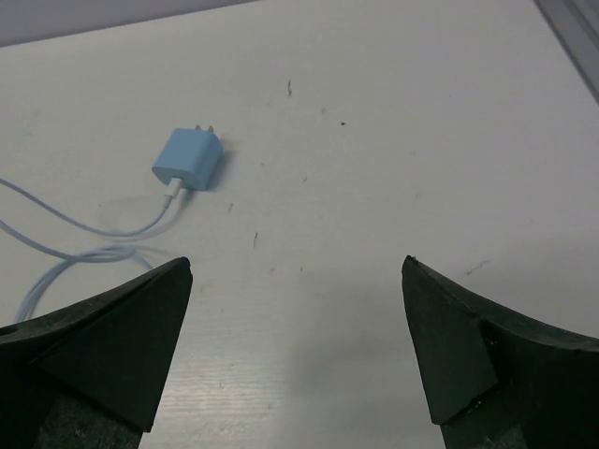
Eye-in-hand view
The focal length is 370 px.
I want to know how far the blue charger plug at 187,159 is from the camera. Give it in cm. Depth: 28.4 centimeters.
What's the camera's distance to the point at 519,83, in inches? Roughly 11.9 inches from the viewpoint.
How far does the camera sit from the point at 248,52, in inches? 15.1 inches from the camera.
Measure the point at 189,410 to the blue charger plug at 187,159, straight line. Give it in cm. The distance is about 17.5 centimeters.
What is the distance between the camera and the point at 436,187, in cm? I'd estimate 26.4 centimeters.
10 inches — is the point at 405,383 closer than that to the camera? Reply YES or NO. YES
